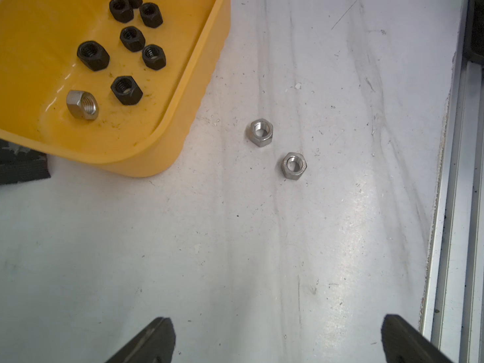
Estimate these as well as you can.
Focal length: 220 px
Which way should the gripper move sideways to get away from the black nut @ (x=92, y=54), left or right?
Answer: right
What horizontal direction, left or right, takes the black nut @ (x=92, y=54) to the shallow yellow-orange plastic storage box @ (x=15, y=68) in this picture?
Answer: left
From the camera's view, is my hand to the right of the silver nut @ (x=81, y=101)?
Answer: yes
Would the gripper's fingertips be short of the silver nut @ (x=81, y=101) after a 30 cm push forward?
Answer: no
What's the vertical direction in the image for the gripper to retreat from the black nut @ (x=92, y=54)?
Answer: down
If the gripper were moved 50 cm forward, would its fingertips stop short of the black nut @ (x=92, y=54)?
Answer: no
